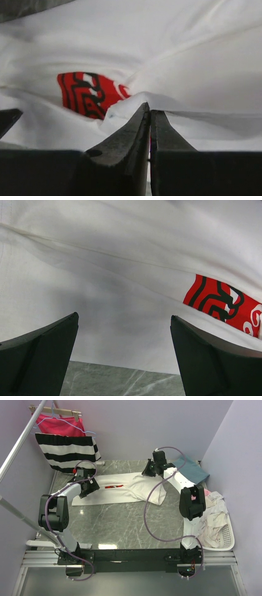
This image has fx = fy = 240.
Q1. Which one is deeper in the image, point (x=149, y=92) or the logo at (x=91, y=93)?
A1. Comparing how far the logo at (x=91, y=93) and point (x=149, y=92) are from the camera, the farther is the logo at (x=91, y=93).

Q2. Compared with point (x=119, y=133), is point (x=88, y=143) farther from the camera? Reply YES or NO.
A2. YES

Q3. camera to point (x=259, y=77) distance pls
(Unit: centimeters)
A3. The distance from the camera to point (x=259, y=77) is 21.5 centimeters.

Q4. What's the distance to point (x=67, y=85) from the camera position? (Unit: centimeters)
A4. Along the camera's viewing axis, point (x=67, y=85) is 39.3 centimeters out.

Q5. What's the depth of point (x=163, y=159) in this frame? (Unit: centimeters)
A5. From where the picture was taken, point (x=163, y=159) is about 3.4 centimeters away.

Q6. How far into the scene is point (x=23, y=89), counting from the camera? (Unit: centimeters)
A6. The distance from the camera to point (x=23, y=89) comes out to 48.5 centimeters.

